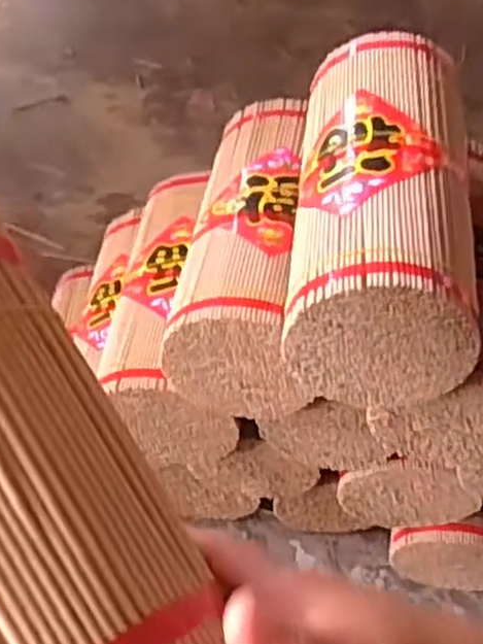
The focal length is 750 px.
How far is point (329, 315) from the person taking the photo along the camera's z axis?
0.525 m

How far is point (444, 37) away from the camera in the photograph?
1.935m

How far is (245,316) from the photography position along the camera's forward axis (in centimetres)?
60.5

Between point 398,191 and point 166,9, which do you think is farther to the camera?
point 166,9

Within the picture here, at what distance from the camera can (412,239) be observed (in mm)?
531

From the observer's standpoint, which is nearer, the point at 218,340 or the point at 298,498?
the point at 218,340

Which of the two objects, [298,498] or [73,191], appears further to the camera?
[73,191]

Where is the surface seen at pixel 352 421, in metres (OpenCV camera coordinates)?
(0.106, 0.095, 0.707)

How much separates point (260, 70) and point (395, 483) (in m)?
1.164

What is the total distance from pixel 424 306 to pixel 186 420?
11.40 inches

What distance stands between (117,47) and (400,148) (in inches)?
53.60

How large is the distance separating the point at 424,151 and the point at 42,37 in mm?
1459

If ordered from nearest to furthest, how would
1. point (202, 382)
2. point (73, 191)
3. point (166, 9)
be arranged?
1. point (202, 382)
2. point (73, 191)
3. point (166, 9)

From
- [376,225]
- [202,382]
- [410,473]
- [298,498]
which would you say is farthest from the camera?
[298,498]

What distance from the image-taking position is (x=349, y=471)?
2.511 feet

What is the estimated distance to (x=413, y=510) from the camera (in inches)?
31.41

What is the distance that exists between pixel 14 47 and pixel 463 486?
59.40 inches

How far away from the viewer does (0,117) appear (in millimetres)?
1663

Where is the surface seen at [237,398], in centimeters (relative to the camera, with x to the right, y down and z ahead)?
(-0.3, 6.8, 66.8)

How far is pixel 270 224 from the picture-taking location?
2.241 ft

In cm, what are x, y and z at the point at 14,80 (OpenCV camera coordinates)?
(-46.5, -48.5, 177.0)

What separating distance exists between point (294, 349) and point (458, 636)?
332 millimetres

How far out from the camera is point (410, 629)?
22.7 centimetres
